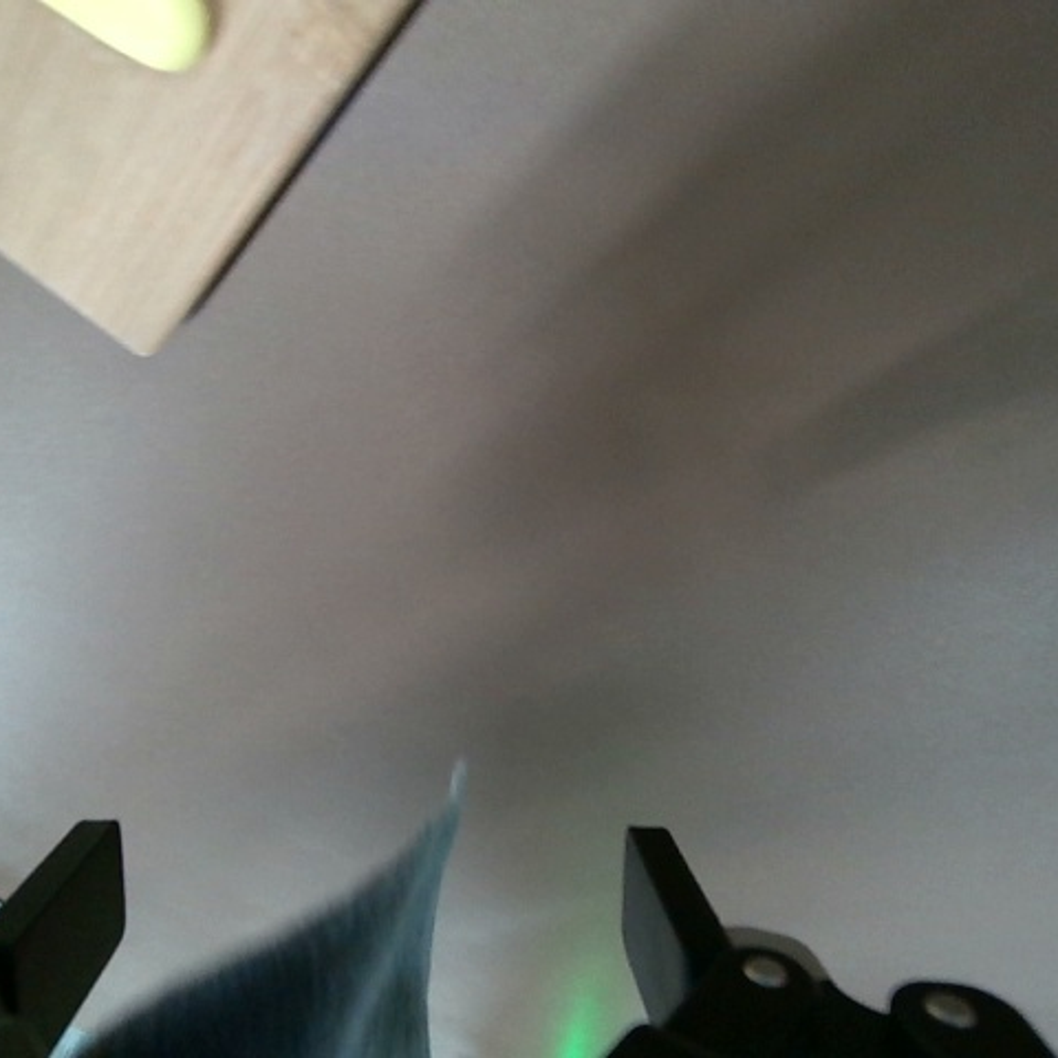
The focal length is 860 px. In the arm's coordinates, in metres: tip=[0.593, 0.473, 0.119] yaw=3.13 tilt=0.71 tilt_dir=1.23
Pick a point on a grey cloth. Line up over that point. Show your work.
Grey cloth: at (322, 984)
Going straight down, the gripper lands at: (505, 452)
Gap right in the picture ≈ -0.005 m
Gap up in the picture ≈ -0.012 m
Picture right, in the arm's axes = (cos(yaw), sin(yaw)) = (cos(3.13), sin(3.13)) = (-1.000, 0.012)
Picture up, in the arm's axes = (-sin(yaw), cos(yaw)) = (-0.012, -1.000)
Move = gap right × picture right + gap up × picture up = -0.005 × (-1.000, 0.012) + (-0.012) × (-0.012, -1.000) = (0.005, 0.012) m
Target = tip + move = (0.593, 0.473) + (0.005, 0.012) = (0.598, 0.485) m
Length of the move = √(0.005² + 0.012²) = 0.013 m
Lined up already (within 0.02 m)? 0.013 < 0.02, so yes
